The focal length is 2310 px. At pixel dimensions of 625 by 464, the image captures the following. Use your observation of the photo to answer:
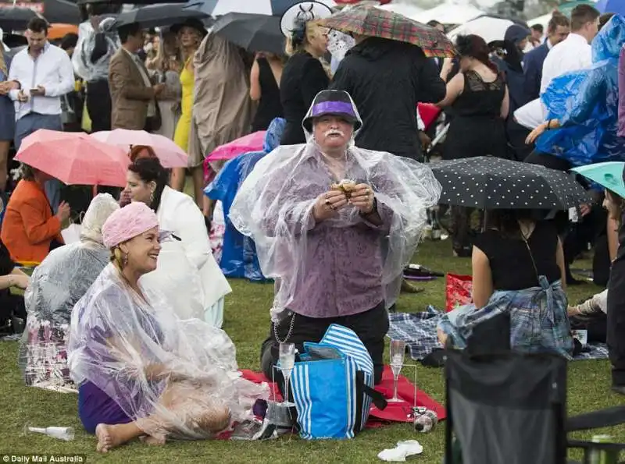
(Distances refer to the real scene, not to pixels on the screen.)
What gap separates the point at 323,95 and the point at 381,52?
3.63m

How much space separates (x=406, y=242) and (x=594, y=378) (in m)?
1.42

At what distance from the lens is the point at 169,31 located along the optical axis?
24.1 m

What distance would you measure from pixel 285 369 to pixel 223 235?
7.92 m

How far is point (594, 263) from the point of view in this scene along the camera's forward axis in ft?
55.5

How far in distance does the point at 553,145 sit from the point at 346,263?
5512mm

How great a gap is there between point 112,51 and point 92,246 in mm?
13904

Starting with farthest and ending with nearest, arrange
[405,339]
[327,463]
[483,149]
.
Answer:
[483,149]
[405,339]
[327,463]

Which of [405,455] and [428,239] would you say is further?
[428,239]

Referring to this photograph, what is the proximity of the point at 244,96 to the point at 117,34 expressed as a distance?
537 cm

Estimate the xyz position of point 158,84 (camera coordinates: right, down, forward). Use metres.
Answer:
(-1.55, -1.49, 23.36)

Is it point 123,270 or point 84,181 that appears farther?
point 84,181

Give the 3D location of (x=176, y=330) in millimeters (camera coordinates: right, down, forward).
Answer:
(-594, 431, 10116)

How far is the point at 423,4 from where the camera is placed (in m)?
40.8

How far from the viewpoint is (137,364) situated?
962 cm

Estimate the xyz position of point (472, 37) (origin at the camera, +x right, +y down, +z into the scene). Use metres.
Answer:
(1.26, -1.53, 18.17)

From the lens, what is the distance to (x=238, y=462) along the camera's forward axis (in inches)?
356

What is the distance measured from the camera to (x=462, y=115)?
749 inches

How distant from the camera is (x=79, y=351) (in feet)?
31.6

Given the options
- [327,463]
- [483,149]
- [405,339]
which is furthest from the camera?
[483,149]

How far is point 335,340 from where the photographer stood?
10.3 metres

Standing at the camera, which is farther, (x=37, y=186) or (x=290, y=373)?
(x=37, y=186)

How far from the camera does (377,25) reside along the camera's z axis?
14189 mm
